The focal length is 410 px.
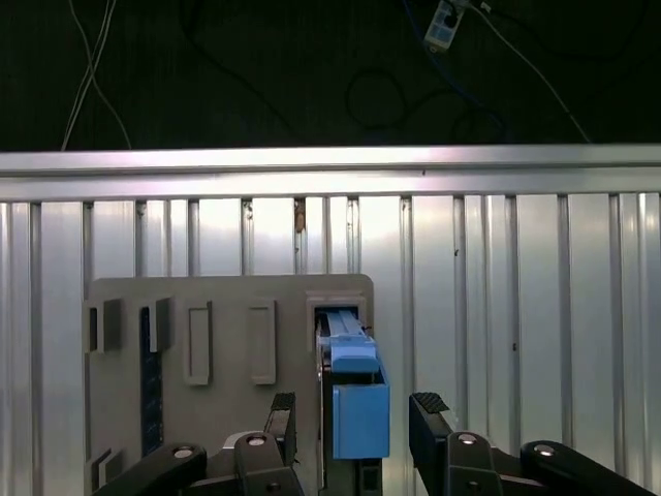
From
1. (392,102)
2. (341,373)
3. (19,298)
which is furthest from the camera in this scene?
(392,102)

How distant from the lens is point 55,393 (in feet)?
0.99

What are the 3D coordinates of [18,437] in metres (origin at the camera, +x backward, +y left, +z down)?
(-0.301, 0.230, 0.137)

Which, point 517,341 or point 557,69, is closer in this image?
point 517,341

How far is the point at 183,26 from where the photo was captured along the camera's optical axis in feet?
3.76

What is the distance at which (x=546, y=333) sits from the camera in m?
0.30

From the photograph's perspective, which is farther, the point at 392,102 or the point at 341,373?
the point at 392,102

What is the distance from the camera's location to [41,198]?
304mm

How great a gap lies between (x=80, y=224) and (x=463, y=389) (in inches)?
12.26

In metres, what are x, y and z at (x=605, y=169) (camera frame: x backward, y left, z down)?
(-0.305, -0.209, -0.062)

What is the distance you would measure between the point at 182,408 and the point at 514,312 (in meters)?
0.26

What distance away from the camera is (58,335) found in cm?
30.2

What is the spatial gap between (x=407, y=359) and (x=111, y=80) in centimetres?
121.2

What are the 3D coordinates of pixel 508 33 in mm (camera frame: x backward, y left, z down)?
(-1139, -507, -614)

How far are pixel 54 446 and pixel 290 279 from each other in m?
0.22

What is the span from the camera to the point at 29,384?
301 mm

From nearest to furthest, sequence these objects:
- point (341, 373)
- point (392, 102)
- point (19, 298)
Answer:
point (341, 373)
point (19, 298)
point (392, 102)

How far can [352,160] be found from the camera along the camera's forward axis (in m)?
0.31

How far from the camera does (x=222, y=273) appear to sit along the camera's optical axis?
30.3 centimetres

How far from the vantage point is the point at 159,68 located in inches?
44.99

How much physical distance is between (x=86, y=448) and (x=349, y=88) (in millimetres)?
1059

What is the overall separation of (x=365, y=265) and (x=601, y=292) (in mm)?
180
